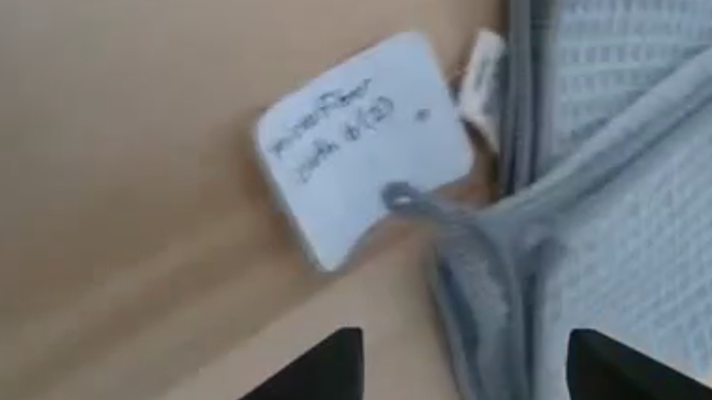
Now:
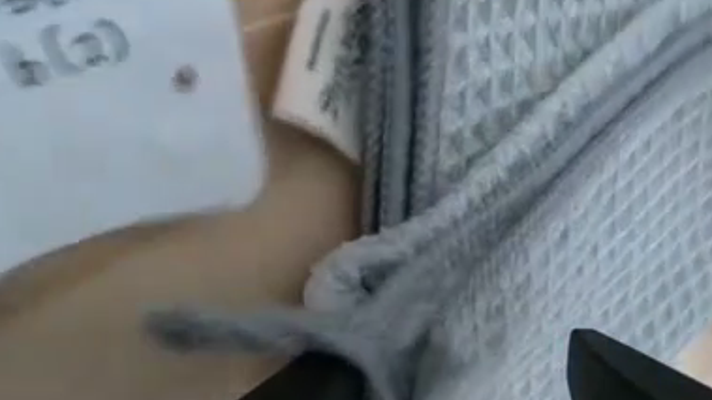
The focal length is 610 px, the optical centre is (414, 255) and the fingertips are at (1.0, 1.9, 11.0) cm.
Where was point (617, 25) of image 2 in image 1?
[662, 75]
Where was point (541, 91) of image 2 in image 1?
[613, 112]
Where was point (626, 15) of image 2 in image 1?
[669, 69]
